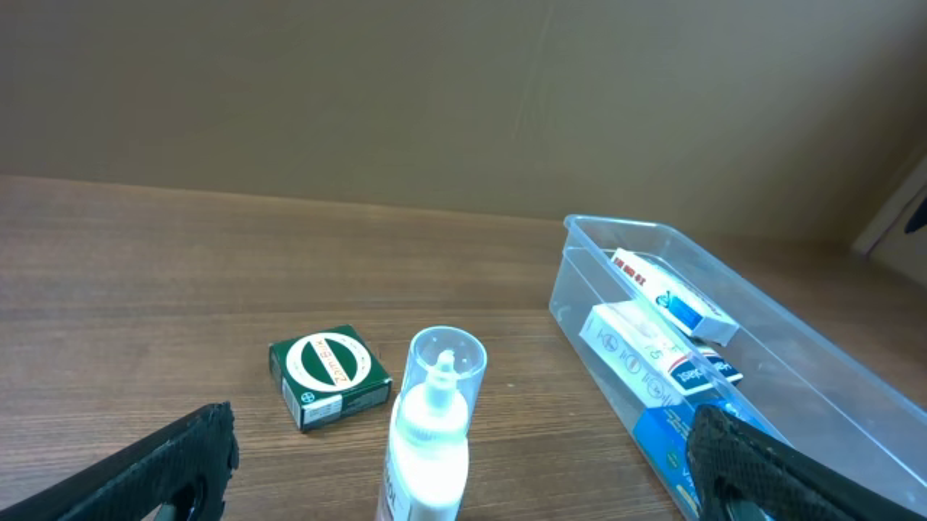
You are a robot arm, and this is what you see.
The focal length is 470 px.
Hit the container at (821, 404) sideways toward the nearest side edge of the frame. Which way is that, left or right?
right
In the picture, is moving to the container at (821, 404) from the centre a move away from or towards the right edge?
towards
